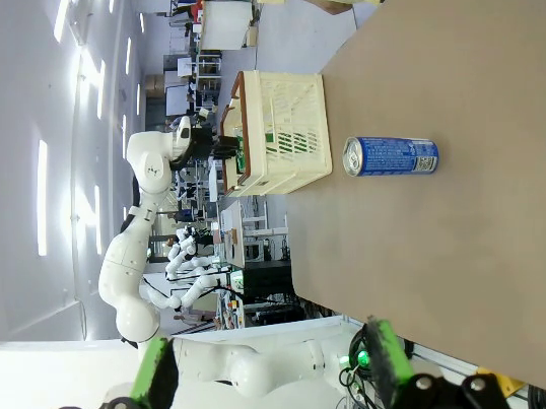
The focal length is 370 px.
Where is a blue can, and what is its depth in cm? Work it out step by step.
Pixel: (392, 154)
Edge pixels: (390, 138), (390, 175)
Apparent size = 175 − 138 = 37 px
Real size ≈ 5.0 cm
Depth = focal length × real size / apparent size = 370 × 5.0 / 37 = 50.0 cm
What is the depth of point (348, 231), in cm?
78.3
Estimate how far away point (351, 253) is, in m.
0.776
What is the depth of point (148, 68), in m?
5.144
